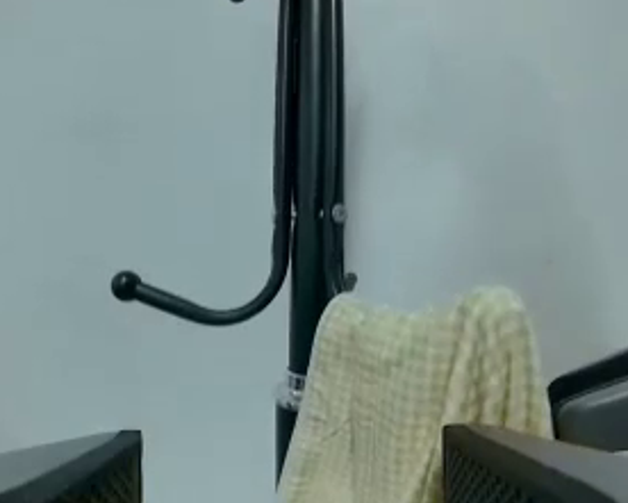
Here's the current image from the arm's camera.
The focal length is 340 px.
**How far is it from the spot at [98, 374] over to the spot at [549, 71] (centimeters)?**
114.4 cm

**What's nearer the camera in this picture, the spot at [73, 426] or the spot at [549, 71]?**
the spot at [549, 71]

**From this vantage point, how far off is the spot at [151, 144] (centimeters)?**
65.4 cm

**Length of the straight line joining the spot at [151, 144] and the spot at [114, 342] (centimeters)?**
43.0 cm

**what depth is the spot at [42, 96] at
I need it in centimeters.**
69.4 cm

